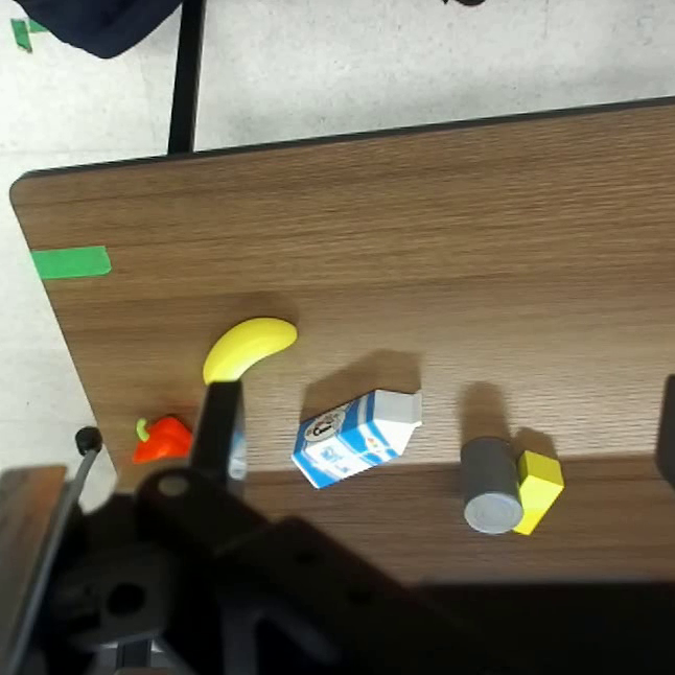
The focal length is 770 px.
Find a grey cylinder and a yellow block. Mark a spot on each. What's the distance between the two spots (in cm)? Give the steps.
Grey cylinder: pixel (490, 484), depth ≈ 57.4 cm
Yellow block: pixel (538, 490), depth ≈ 59.0 cm
Gap in the image plane ≈ 4.1 cm
Depth gap = 59.0 - 57.4 = 1.6 cm
Distance = √(gap in the image plane² + depth gap²) = √(4.1² + 1.6²) = 4.4 cm
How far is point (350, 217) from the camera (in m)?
0.530
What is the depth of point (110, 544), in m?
0.111
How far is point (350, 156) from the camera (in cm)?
50.6
